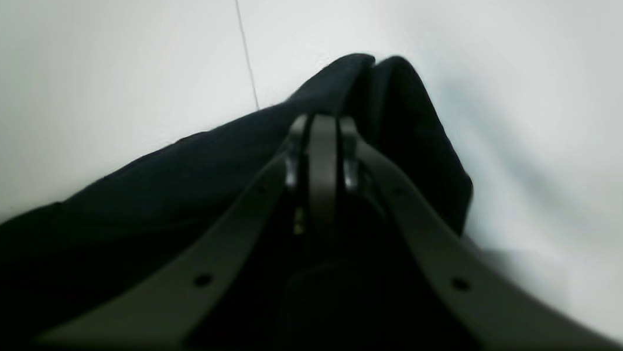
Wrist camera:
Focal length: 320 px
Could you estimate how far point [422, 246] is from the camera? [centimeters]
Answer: Around 6.6 cm
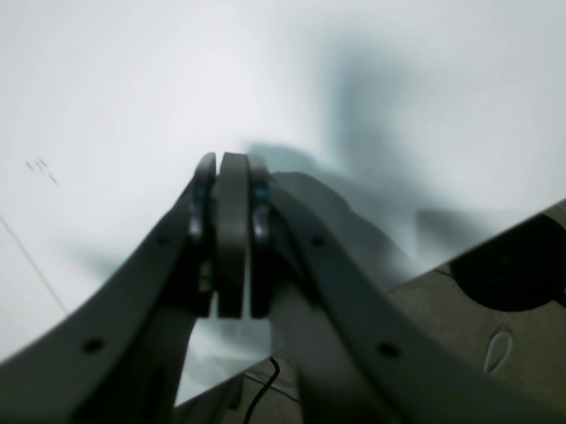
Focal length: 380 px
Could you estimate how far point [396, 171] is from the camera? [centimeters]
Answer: Around 12.8 cm
